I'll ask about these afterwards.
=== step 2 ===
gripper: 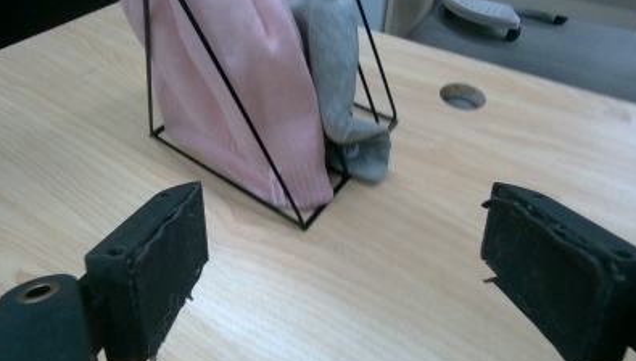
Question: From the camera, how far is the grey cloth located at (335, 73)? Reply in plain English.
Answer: It's roughly 8.7 inches from the lens.

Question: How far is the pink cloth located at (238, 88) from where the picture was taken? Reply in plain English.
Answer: About 8.5 inches.

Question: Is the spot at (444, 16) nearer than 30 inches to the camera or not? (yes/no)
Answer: no

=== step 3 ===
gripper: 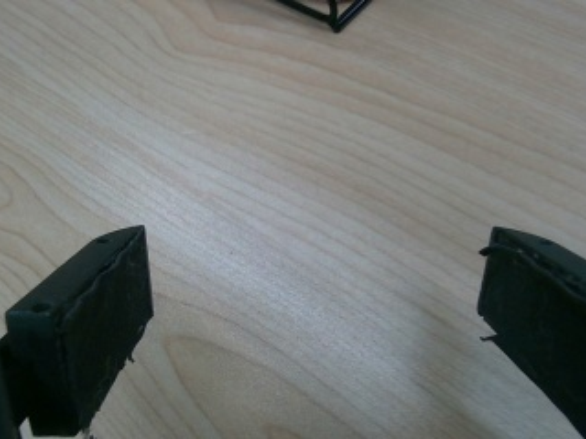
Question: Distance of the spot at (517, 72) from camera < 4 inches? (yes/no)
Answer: no

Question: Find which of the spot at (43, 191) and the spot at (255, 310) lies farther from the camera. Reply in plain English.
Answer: The spot at (43, 191) is deeper.

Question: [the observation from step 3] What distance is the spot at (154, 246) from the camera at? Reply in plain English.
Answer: I'd say 5.2 inches.

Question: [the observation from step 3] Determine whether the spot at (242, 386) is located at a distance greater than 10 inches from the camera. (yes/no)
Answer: no

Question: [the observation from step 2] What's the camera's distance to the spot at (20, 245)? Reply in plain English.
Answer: Looks like 10.4 inches.

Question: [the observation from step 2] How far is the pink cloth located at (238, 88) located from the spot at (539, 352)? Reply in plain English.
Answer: Straight line: 9.7 inches.

